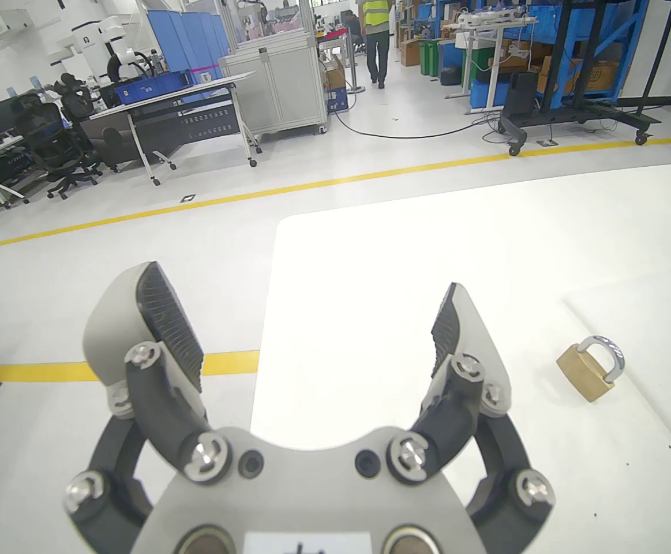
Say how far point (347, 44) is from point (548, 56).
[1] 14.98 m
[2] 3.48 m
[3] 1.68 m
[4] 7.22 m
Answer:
2
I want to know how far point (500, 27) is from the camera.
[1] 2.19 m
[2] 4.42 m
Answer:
1
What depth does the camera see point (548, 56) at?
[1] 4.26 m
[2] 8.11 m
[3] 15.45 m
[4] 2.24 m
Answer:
4
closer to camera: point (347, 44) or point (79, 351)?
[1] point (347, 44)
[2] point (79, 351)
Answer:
2
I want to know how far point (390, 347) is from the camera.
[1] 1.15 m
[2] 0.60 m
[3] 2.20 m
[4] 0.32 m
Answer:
4
